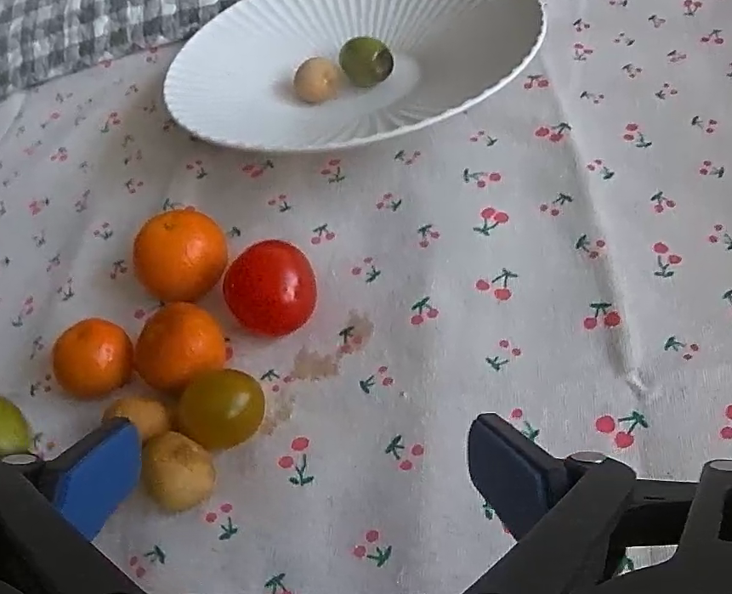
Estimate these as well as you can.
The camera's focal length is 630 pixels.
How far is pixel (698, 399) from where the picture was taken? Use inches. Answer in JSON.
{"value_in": 8}
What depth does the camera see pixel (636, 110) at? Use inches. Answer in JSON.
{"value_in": 12}
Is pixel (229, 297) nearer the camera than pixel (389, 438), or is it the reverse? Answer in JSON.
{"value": "pixel (389, 438)"}
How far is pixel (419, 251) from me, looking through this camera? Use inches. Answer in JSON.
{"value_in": 11}
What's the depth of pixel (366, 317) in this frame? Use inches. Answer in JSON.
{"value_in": 10}
